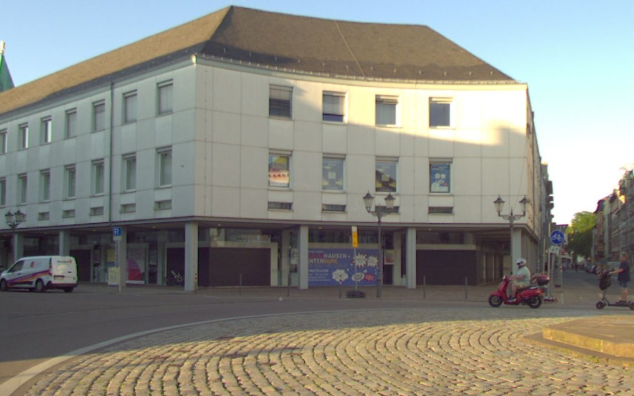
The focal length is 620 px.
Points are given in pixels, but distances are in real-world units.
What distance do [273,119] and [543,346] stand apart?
26374mm

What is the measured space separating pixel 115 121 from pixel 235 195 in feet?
30.2

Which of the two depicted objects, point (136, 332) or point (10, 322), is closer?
point (136, 332)

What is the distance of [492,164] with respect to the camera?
36167 mm

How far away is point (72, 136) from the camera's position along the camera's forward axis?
1545 inches

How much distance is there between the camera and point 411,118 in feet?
119

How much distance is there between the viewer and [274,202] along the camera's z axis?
1310 inches

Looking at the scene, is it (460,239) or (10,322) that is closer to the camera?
(10,322)

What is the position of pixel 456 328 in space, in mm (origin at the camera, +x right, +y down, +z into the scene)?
(2642, 2406, 11770)

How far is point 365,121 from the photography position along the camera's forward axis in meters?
35.6

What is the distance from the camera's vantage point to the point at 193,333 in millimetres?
11550

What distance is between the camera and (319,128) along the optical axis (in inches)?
1368

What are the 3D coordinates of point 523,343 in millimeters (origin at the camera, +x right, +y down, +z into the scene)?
(3093, 2118, 9279)

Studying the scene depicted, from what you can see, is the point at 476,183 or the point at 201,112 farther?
the point at 476,183

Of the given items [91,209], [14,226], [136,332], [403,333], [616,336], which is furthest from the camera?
[14,226]

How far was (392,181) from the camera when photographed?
3588 centimetres

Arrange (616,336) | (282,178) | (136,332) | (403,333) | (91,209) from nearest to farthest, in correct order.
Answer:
1. (616,336)
2. (403,333)
3. (136,332)
4. (282,178)
5. (91,209)

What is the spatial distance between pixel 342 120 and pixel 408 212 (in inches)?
248

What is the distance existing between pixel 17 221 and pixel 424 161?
23.5 m

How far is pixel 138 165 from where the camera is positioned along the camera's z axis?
112ft

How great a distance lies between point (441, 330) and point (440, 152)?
2569 cm

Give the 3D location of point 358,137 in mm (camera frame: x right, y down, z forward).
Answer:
(2297, -3298, 35408)

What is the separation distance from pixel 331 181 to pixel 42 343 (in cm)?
2546
